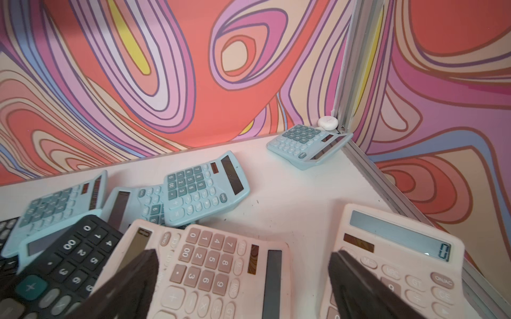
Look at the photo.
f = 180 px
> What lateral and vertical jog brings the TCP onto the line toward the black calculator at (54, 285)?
Jog 0.216m left and 0.118m down.
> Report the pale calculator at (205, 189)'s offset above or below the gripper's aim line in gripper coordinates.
Go 0.101m down.
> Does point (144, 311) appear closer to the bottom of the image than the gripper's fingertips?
Yes.
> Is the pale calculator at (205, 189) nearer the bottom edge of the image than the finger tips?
No.
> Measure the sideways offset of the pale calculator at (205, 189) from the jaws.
From here, 0.077m left.
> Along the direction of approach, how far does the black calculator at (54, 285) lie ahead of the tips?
Still 0.055m.
